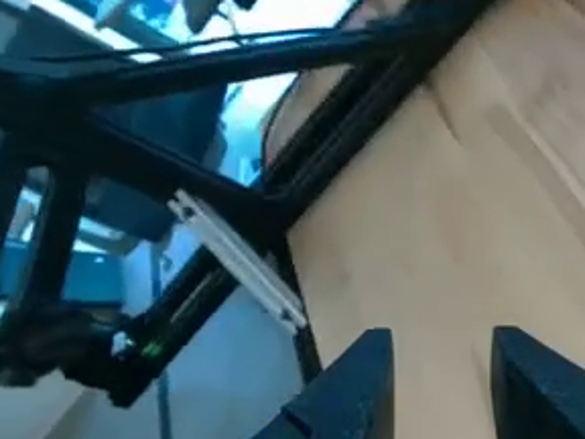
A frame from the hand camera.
Q1. How much further from the lens than the point at (466, 393) is the point at (281, 102) in m?
A1. 0.331

Q2. Give the depth of the point at (332, 379) relative to the camera. Measure in m.
A2. 0.082

Q3. What's the distance to the point at (527, 90) from the camera position in m?
A3. 0.438

Q4. When you look at this photo, can you tell me which of the two, the point at (27, 415) or the point at (571, 393), is positioned farther away from the camera that took it?
A4. point at (27, 415)

